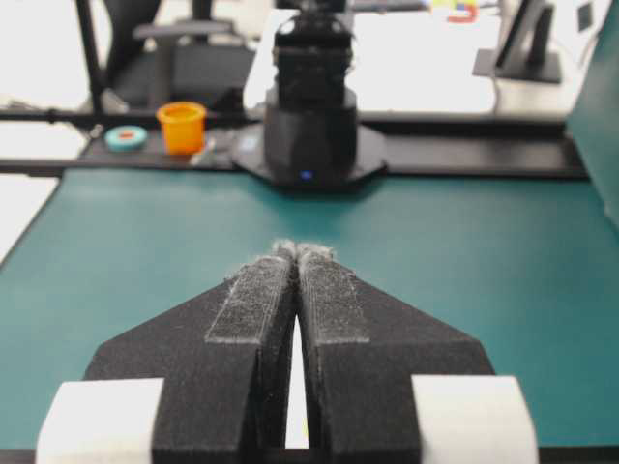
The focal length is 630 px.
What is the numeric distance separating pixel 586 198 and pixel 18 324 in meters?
0.66

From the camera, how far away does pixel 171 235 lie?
0.69m

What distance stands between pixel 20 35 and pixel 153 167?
1265mm

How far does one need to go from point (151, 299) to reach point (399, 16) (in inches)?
47.12

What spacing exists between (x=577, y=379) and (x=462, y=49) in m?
0.97

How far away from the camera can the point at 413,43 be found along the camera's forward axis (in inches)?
53.69

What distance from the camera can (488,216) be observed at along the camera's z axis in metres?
0.74

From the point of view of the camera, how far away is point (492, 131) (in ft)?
3.05

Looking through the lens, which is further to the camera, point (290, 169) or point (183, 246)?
point (290, 169)

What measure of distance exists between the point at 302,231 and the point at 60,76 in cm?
121.7

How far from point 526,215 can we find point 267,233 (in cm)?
30.9

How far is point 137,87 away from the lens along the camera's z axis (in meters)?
1.77

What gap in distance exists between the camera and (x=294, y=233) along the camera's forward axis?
0.69 metres

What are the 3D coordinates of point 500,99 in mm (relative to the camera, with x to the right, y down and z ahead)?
(341, -249, 1100)

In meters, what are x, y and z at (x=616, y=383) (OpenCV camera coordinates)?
(0.255, 0.117, 0.514)

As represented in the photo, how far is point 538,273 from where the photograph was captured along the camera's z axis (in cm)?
64.5

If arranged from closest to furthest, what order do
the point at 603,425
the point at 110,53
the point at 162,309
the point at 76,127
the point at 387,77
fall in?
the point at 603,425 → the point at 162,309 → the point at 76,127 → the point at 387,77 → the point at 110,53

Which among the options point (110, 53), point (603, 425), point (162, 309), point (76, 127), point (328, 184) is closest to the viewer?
point (603, 425)

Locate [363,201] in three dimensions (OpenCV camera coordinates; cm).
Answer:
(6.9, -4.8, 75.9)

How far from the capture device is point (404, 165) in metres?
0.83

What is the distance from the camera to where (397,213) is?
0.74m

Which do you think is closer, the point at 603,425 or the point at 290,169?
the point at 603,425

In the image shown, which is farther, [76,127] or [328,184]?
[76,127]
